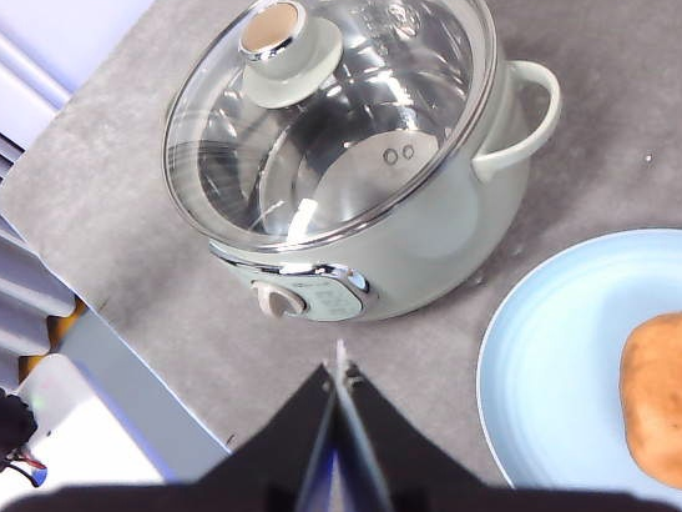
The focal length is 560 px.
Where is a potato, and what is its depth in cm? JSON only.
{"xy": [675, 401], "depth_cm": 28.4}
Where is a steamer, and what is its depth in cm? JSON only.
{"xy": [427, 237], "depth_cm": 34.0}
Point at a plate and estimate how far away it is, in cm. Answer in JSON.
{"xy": [551, 380], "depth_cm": 36.1}
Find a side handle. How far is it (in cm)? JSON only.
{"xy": [554, 104], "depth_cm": 31.1}
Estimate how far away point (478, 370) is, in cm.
36.3
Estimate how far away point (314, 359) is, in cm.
44.7
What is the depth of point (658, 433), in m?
0.283
